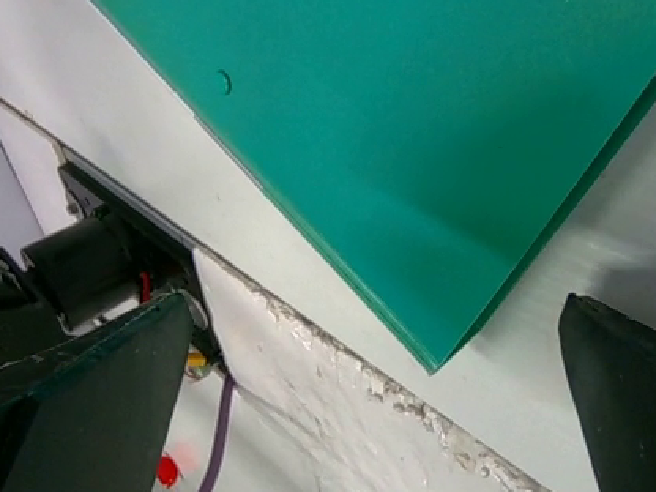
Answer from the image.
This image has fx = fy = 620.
Need depth of the point at column 443, row 46 from the camera. (Unit: inches) A rough figure will do. Answer in a sentence.
Along the camera's viewing axis, the point at column 443, row 46 is 5 in out.

Need depth of the point at column 297, row 424 from the camera. (Unit: inches) A rough figure will do. Answer in a sentence.
Along the camera's viewing axis, the point at column 297, row 424 is 14 in out.

Need depth of the point at column 388, row 434 from the camera. (Unit: inches) A rough figure will do. Answer in a sentence.
Along the camera's viewing axis, the point at column 388, row 434 is 11 in out.

Need depth of the point at column 601, row 153 from the camera. (Unit: inches) A rough figure will do. Answer in a sentence.
Along the camera's viewing axis, the point at column 601, row 153 is 5 in out.

Need depth of the point at column 303, row 24 from the camera. (Unit: inches) A rough figure will do. Answer in a sentence.
Along the camera's viewing axis, the point at column 303, row 24 is 6 in out.

Need depth of the point at column 648, row 32 from the camera. (Unit: inches) A rough figure will do. Answer in a sentence.
Along the camera's viewing axis, the point at column 648, row 32 is 4 in out.

